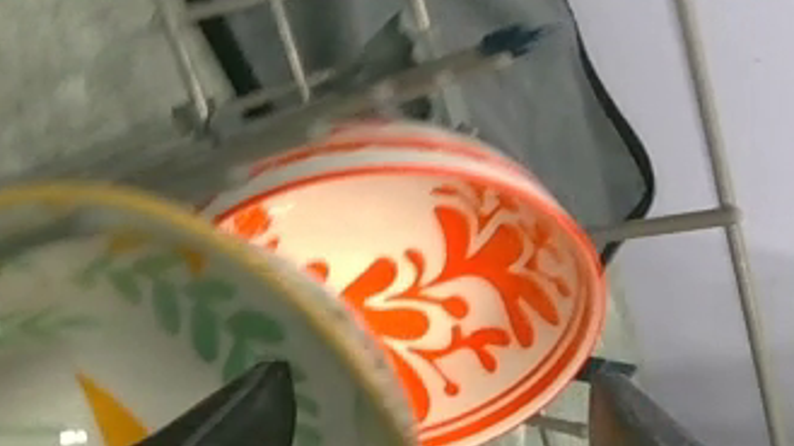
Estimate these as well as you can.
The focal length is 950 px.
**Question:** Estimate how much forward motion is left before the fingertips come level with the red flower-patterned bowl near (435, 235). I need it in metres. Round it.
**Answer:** around 0.10 m

